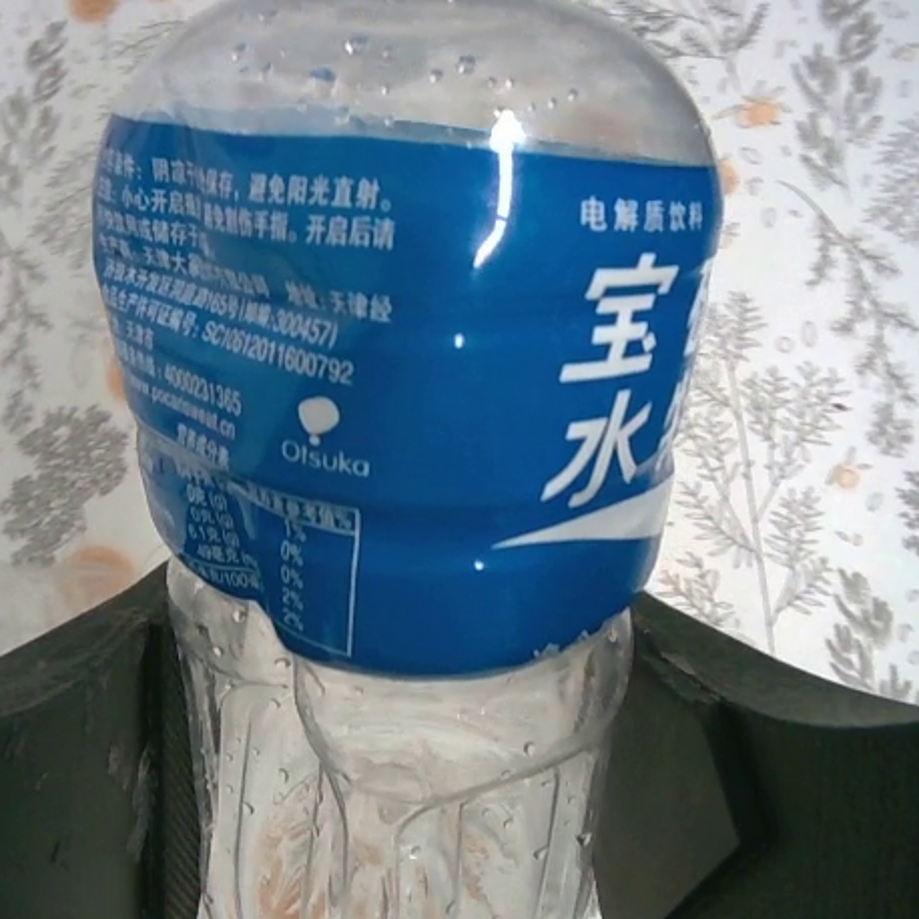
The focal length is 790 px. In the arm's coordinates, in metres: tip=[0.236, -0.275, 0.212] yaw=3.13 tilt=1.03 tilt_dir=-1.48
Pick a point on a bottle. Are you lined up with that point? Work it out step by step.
Bottle: at (406, 398)
Where the gripper would land, going straight down: (394, 550)
Gap right in the picture ~ 0.017 m
Gap up in the picture ~ 0.009 m
Picture right, in the arm's axes = (cos(yaw), sin(yaw)) = (cos(3.13), sin(3.13)) = (-1.000, 0.012)
Picture up, in the arm's axes = (-sin(yaw), cos(yaw)) = (-0.012, -1.000)
Move = gap right * picture right + gap up * picture up = 0.017 * (-1.000, 0.012) + 0.009 * (-0.012, -1.000) = (-0.017, -0.009) m
Goal = tip + move = (0.236, -0.275) + (-0.017, -0.009) = (0.219, -0.284) m
Distance to move = sqrt((-0.017)**2 + (-0.009)**2) = 0.019 m
Lined up (within 0.02 m)? 0.019 < 0.02, so yes
